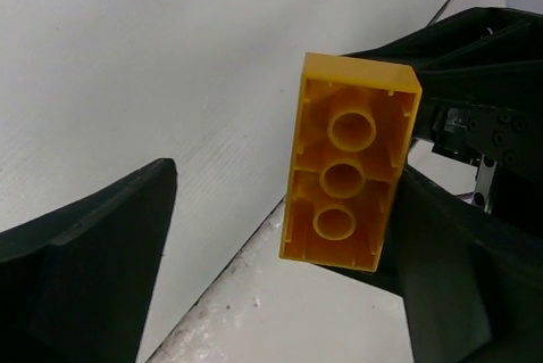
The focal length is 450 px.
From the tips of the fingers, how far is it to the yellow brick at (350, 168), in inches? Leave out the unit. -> 1.1
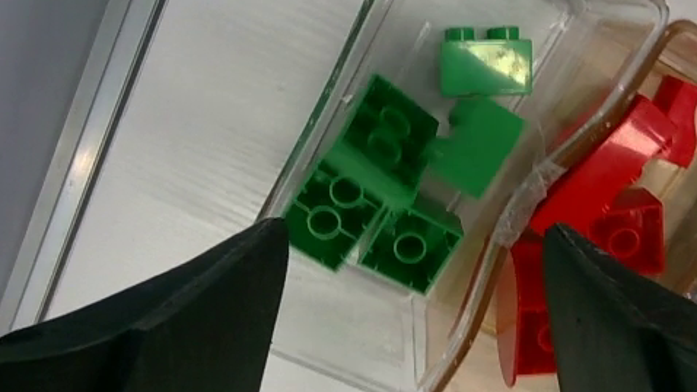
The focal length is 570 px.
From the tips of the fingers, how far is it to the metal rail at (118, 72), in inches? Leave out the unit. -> 6.0
